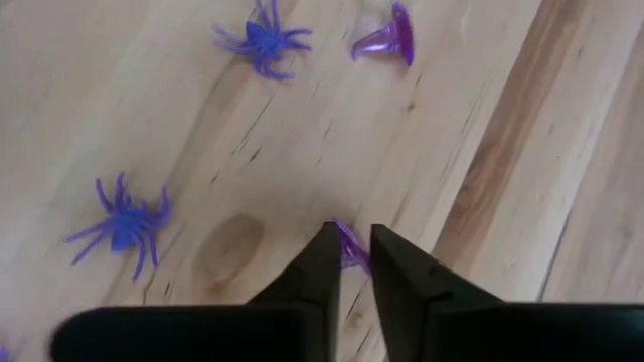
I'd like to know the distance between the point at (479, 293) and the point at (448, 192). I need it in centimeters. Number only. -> 6.2
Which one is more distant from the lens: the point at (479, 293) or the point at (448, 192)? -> point at (448, 192)
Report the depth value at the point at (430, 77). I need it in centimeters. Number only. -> 12.4
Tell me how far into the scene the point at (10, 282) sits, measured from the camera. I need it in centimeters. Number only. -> 10.1
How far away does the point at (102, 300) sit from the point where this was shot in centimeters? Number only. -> 10.3
